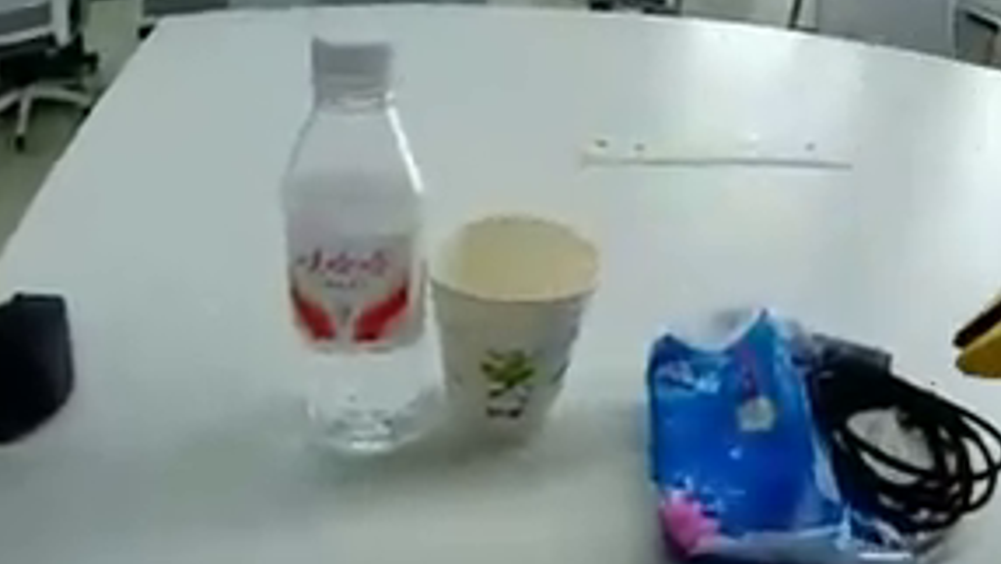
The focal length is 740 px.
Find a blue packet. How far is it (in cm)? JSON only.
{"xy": [736, 453], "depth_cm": 30.6}
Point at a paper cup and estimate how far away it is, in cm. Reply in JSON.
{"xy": [512, 278], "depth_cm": 32.6}
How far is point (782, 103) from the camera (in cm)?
83.1
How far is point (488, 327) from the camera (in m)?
0.288
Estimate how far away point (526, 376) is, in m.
0.305
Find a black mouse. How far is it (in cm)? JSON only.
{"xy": [22, 338], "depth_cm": 29.4}
